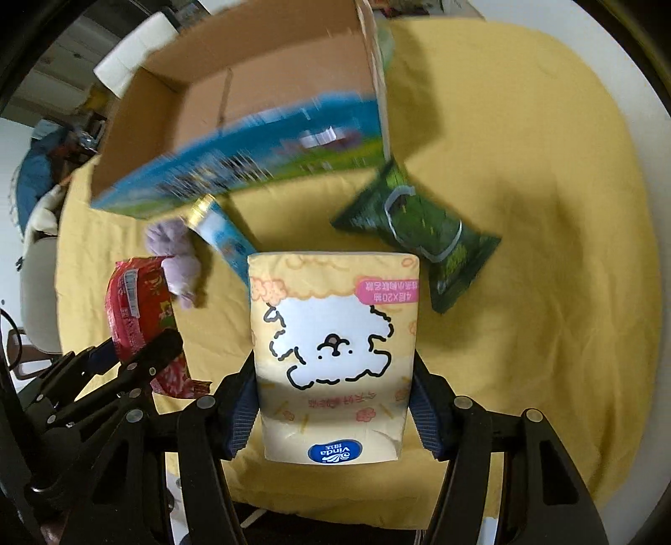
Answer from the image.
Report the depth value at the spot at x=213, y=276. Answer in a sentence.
In this image, the depth of the spot at x=213, y=276 is roughly 246mm.

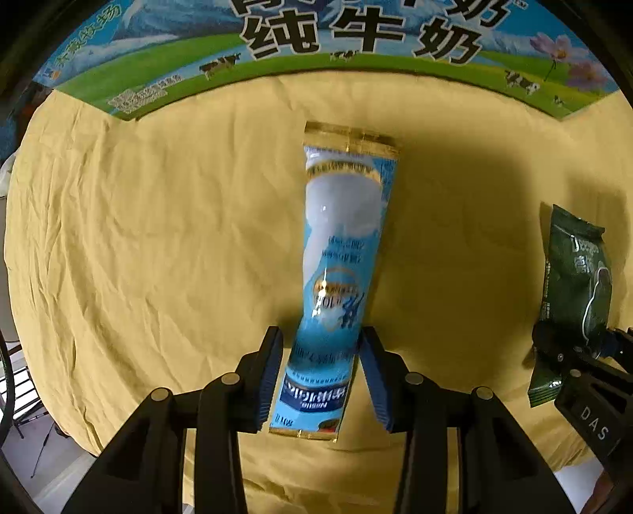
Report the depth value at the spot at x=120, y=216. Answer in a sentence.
In this image, the depth of the spot at x=120, y=216 is roughly 108mm.

